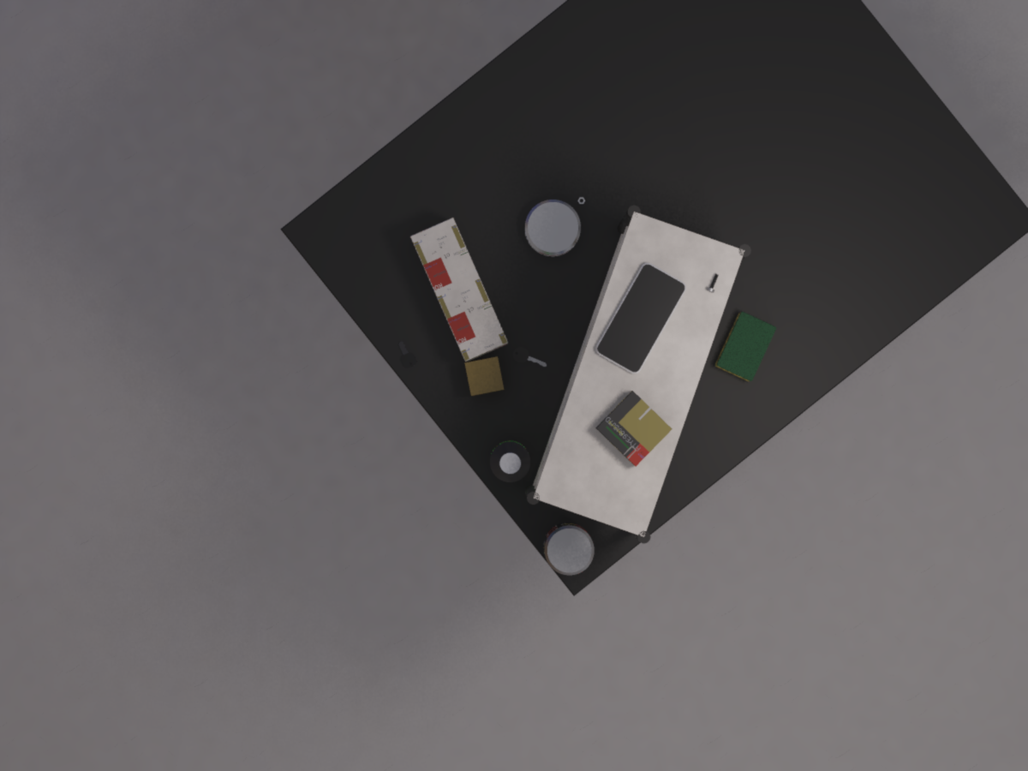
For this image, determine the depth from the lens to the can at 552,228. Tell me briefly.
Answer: Roughly 3.61 metres.
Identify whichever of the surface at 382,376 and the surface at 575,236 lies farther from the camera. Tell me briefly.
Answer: The surface at 382,376 is deeper.
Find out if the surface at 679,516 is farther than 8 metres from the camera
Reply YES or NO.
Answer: NO
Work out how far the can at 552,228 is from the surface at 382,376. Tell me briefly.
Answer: roughly 0.91 metres
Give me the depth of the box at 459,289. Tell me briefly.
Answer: Around 3.57 metres.
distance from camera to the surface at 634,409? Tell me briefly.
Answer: Approximately 3.30 metres.
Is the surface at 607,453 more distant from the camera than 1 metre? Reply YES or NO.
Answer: YES
